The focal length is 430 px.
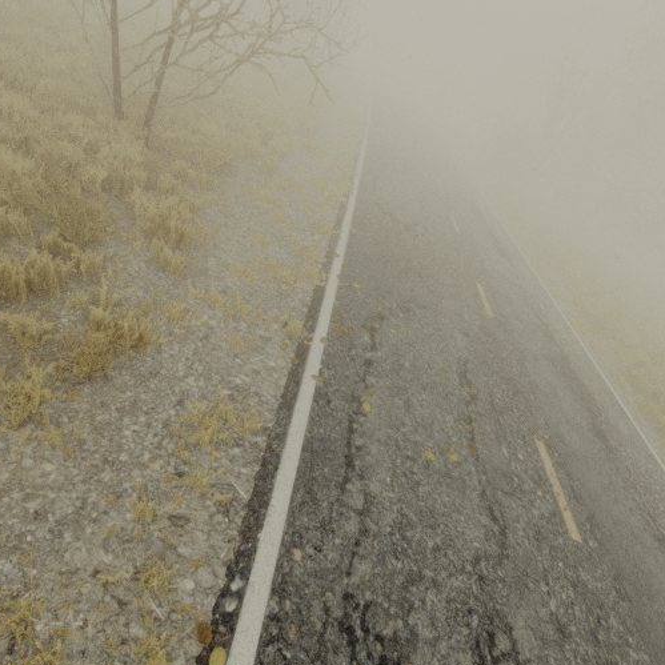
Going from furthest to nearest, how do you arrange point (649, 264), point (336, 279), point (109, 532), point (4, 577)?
point (649, 264), point (336, 279), point (109, 532), point (4, 577)

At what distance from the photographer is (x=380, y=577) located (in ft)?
12.3

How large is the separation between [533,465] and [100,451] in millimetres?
5218

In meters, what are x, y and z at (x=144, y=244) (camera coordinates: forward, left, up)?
(5.64, 2.47, 1.18)

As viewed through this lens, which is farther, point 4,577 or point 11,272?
point 11,272

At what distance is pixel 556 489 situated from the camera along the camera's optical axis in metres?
5.73

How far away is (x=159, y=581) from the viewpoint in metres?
3.02

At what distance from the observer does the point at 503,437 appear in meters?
6.03

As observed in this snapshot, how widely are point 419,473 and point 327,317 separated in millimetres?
2541

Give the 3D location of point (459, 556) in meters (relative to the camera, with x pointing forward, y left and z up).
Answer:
(4.24, -1.22, -2.13)

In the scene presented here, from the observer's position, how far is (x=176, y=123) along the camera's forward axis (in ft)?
29.8

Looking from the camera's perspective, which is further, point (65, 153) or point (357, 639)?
point (65, 153)

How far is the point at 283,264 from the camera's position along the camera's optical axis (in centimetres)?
713

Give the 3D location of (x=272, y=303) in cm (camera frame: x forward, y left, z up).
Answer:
(618, 86, 45)

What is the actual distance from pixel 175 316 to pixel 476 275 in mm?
8191

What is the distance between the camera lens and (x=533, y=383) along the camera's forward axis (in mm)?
7804

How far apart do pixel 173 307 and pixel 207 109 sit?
766 cm

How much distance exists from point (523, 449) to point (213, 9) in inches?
1158

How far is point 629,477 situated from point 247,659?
22.3 ft

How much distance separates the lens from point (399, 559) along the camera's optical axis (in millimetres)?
3944

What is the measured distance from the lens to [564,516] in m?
5.40

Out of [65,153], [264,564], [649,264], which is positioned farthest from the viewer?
[649,264]

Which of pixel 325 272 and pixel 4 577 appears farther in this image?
pixel 325 272
